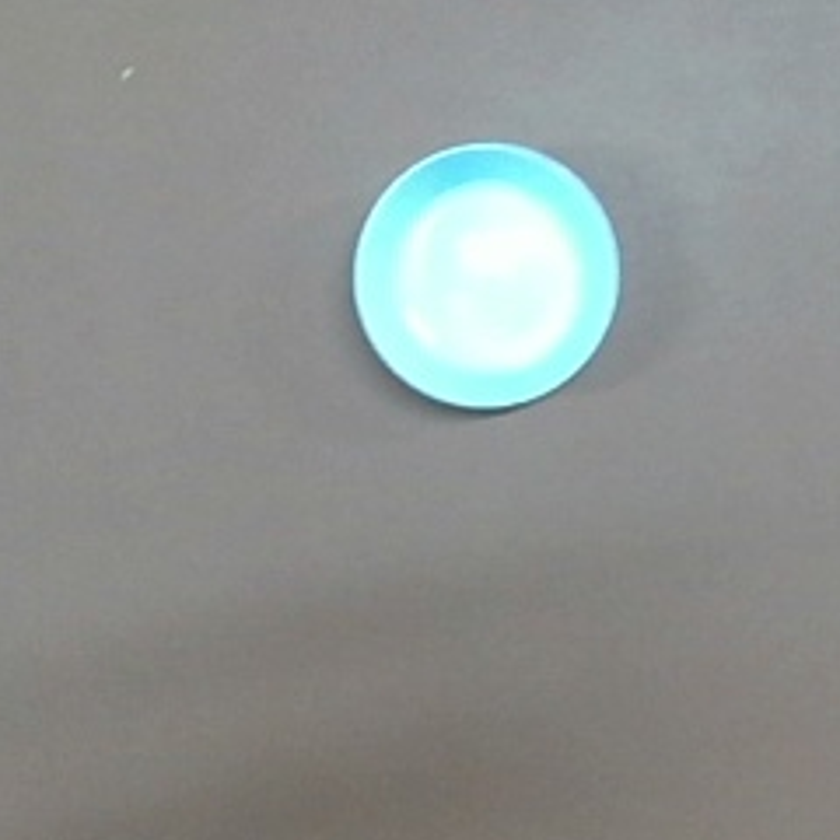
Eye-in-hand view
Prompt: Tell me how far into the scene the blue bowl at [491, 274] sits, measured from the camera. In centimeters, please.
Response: Approx. 66 cm

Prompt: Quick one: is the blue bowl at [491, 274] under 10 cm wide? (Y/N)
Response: N

